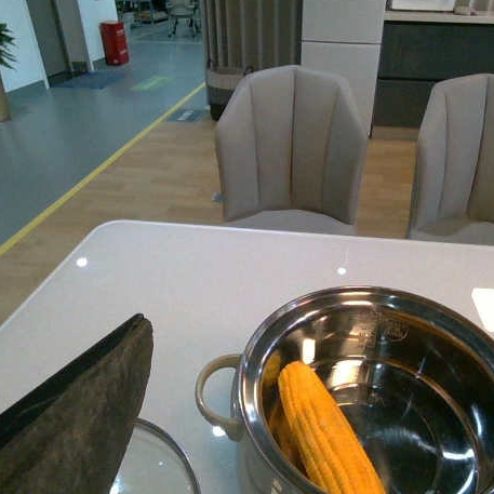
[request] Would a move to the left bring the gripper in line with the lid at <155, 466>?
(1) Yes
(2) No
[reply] (1) Yes
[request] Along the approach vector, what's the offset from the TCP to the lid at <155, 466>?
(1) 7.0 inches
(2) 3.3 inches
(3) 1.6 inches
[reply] (1) 7.0 inches
